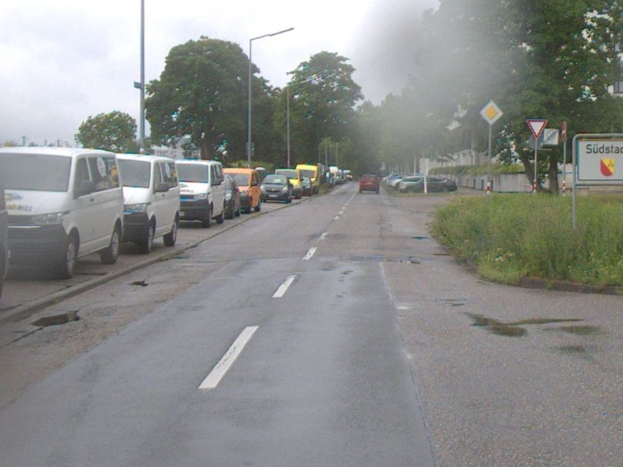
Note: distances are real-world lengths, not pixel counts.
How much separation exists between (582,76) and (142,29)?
92.7 ft

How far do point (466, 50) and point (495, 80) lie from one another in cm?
627

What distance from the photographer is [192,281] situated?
17.9 m

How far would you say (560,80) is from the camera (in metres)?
55.1

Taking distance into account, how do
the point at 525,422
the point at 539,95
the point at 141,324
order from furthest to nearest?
1. the point at 539,95
2. the point at 141,324
3. the point at 525,422

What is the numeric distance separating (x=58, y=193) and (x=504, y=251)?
23.0 feet

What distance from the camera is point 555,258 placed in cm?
1638

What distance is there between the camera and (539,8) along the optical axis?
55333 mm

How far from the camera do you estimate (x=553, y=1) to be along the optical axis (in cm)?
5398

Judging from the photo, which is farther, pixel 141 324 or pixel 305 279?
pixel 305 279

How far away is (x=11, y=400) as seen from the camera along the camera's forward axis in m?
8.53

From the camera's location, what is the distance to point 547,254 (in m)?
16.2

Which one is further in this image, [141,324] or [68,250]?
[68,250]

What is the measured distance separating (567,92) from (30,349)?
154ft

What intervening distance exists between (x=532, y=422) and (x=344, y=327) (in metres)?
4.44

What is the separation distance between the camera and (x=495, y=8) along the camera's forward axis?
177 feet

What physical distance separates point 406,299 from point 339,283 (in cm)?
181

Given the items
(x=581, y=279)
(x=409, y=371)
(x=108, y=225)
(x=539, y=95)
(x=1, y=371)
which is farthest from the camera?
(x=539, y=95)

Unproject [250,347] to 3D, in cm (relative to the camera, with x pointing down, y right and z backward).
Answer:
(96, -53, -1043)

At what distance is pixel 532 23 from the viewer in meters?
54.4

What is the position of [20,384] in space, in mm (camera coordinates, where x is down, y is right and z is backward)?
(1092, -2206, -9040)

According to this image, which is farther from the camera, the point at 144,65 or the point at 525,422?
the point at 144,65

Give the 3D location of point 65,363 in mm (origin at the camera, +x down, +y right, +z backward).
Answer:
(1042, -2068, -10009)
